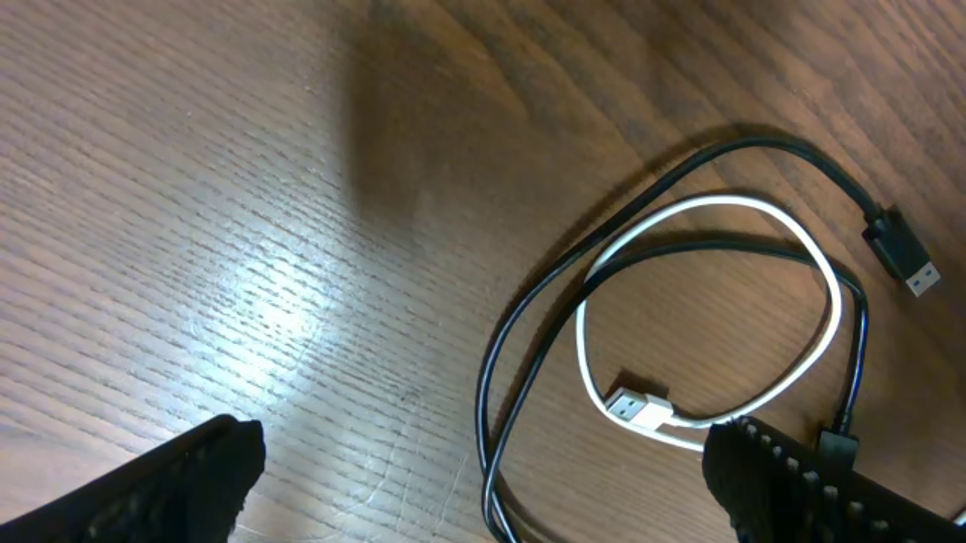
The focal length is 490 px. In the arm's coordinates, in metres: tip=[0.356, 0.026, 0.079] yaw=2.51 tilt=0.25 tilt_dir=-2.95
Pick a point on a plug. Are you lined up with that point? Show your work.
Plug: pixel (891, 239)
Spot straight below the gripper: (442, 298)
Offset right in the image ~ 0.179 m
Offset up in the image ~ 0.021 m
Image right, in the arm's axes = (cos(yaw), sin(yaw)) = (cos(2.51), sin(2.51)) = (-0.807, 0.590)
Image up, in the arm's axes = (-sin(yaw), cos(yaw)) = (-0.590, -0.807)
Move = offset right * image right + offset up * image up = 0.179 * (-0.807, 0.590) + 0.021 * (-0.590, -0.807) = (-0.157, 0.089) m
New position = tip + move = (0.356, 0.026) + (-0.157, 0.089) = (0.199, 0.115) m
Distance to move = sqrt((-0.157)**2 + 0.089**2) = 0.180 m
Lined up (within 0.02 m)? 0.180 >= 0.02, so no
